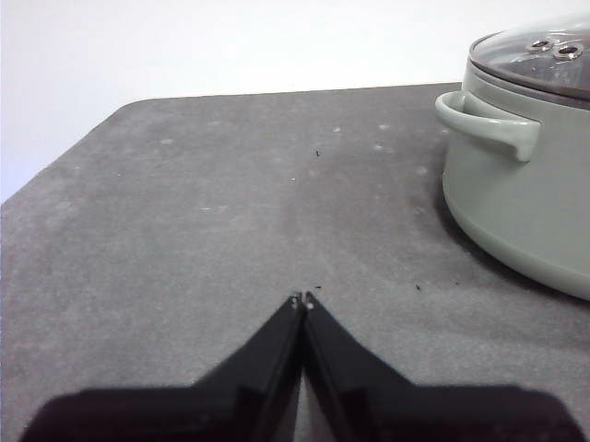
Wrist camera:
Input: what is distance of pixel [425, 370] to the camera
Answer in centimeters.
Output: 25 cm
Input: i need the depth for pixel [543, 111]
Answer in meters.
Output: 0.24 m
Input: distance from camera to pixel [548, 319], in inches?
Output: 11 in
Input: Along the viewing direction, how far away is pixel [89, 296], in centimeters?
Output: 32 cm
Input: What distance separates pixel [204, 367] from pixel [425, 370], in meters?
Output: 0.13 m
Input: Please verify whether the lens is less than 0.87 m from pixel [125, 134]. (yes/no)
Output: yes
